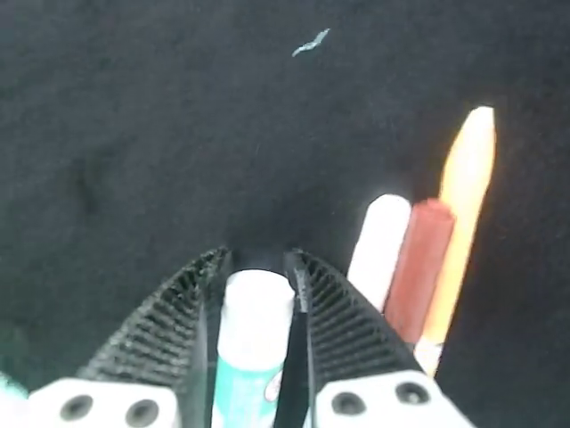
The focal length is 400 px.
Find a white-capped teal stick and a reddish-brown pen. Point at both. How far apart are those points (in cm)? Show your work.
White-capped teal stick: pixel (254, 312), depth ≈ 12.0 cm
Reddish-brown pen: pixel (419, 268), depth ≈ 12.2 cm
Gap across the image ≈ 5.1 cm
Depth gap = 12.2 - 12.0 = 0.2 cm
Distance = √(gap across the image² + depth gap²) = √(5.1² + 0.2²) = 5.1 cm
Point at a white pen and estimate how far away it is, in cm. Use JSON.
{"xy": [378, 242], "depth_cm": 12.5}
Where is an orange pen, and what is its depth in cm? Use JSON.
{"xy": [463, 170], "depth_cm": 11.9}
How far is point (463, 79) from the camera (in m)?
0.115
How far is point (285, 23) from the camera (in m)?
0.111
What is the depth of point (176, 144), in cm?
11.9
